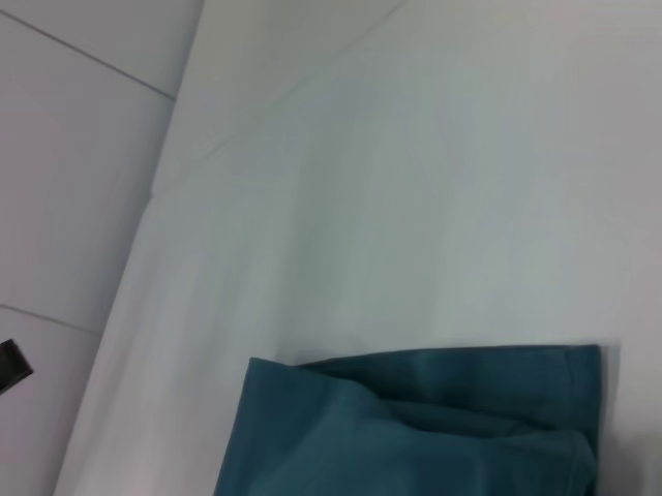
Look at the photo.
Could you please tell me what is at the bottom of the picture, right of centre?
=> A piece of folded fabric
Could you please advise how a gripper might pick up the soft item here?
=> Gently pinch a raised fold
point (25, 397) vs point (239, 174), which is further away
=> I'd go with point (25, 397).
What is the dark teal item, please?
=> Some folded cloth
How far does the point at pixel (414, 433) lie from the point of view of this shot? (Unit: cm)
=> Roughly 26.9 centimeters from the viewpoint.
